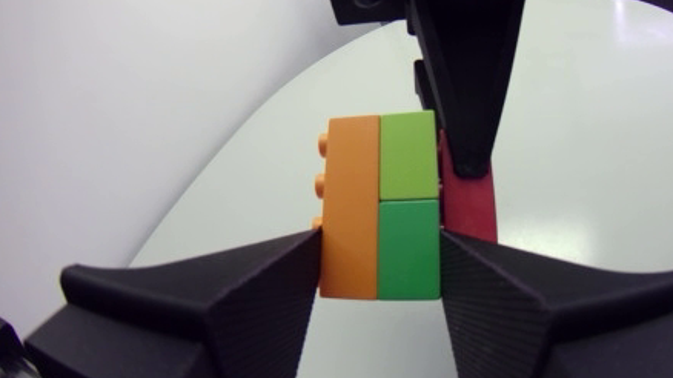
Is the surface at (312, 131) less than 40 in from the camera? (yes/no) Yes.
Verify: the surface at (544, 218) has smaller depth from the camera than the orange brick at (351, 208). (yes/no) No.
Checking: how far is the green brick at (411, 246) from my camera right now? 10.2 cm.
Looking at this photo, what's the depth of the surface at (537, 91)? 40.1 cm.
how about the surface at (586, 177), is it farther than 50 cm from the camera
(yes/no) No.
